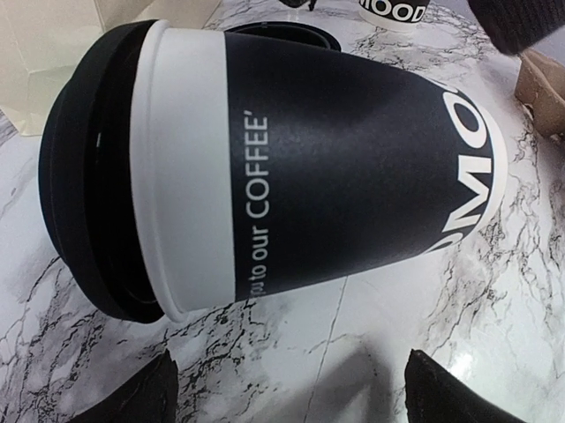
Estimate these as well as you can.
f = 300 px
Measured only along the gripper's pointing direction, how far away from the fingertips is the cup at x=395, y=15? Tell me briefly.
Around 21.3 cm to go.
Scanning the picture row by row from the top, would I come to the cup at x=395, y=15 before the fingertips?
Yes.
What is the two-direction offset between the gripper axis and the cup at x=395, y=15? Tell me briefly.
It's 9.6 cm to the right and 16.5 cm up.
